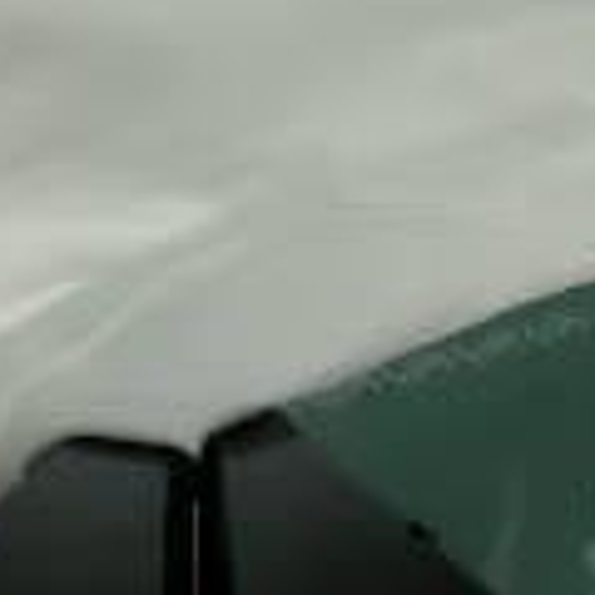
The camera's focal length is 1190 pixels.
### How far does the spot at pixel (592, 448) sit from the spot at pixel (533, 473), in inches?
1.3 in

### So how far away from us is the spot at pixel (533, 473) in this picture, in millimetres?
466 mm

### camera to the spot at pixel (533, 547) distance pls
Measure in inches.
18.3 in

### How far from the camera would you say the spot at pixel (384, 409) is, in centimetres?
43.0 cm

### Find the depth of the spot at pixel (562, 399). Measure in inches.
18.8 in

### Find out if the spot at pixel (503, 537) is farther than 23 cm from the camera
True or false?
true

